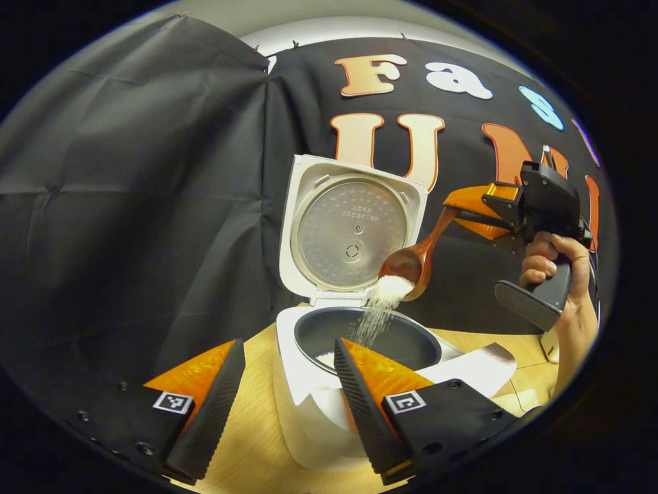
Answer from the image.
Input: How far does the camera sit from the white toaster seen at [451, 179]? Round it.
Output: I can't find the white toaster in this picture.
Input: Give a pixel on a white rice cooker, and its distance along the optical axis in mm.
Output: [305, 381], 157 millimeters
